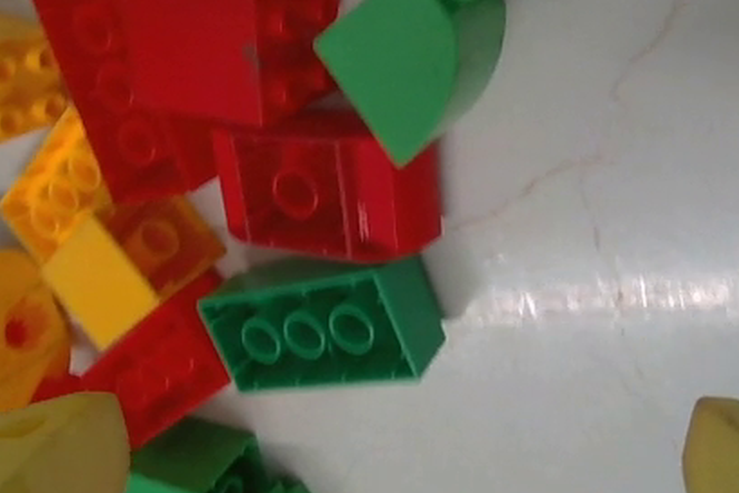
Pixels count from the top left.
Q1. In the camera image, is it false that the green lego @ (414,51) isn't on the green brick @ (197,479)'s right?
A1. Yes.

Q2. If you cropped inward from the left edge of this photo, which would be cut off first, the green brick @ (197,479) or the green lego @ (414,51)?
A2. The green brick.

Q3. With two side-by-side cameras at this spot, which would have the bigger pixel offset between views: the green brick @ (197,479) or the green lego @ (414,51)?
A3. The green lego.

Q4. If the camera fired its flash, would the green lego @ (414,51) catch more of that light than the green brick @ (197,479)?
A4. Yes.

